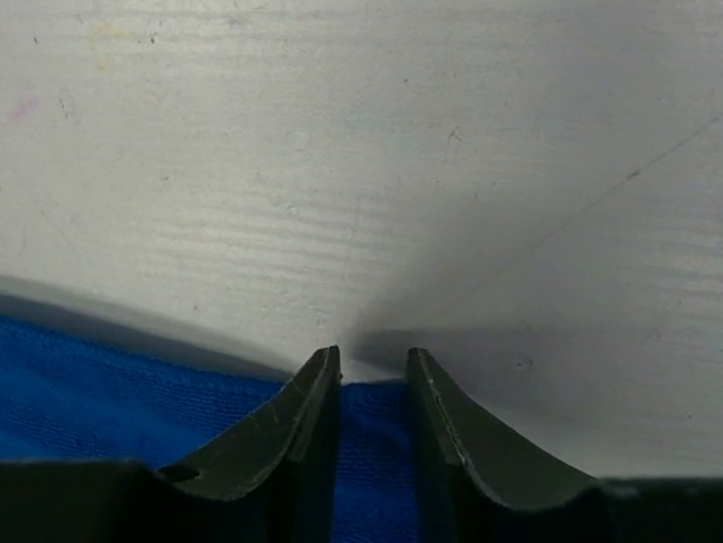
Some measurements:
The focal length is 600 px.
Weighing the spot at pixel (716, 127) against the spot at pixel (237, 11) for camera distance, the nearer is the spot at pixel (716, 127).
The camera sees the spot at pixel (113, 203) at a depth of 16.4 centimeters.
The distance separating the spot at pixel (716, 127) and the spot at pixel (237, 11) is roughly 10.1 centimeters.
With the spot at pixel (687, 5) set to zero depth, the spot at pixel (321, 192) sits at 3.7 centimeters.
From the lens, the spot at pixel (318, 171) is about 14.0 centimeters away.
